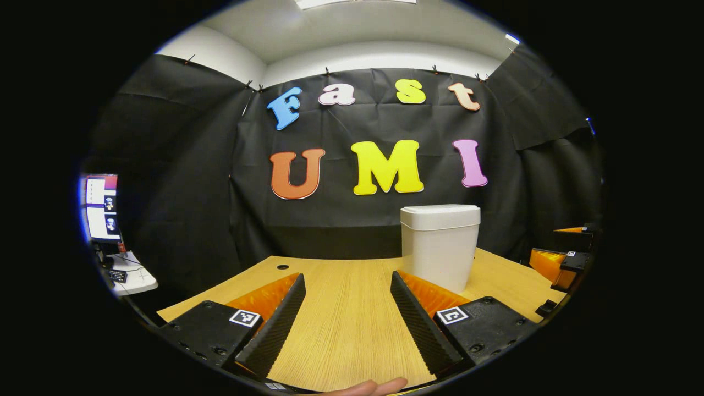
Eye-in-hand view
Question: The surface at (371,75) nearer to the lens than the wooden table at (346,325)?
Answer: Nope.

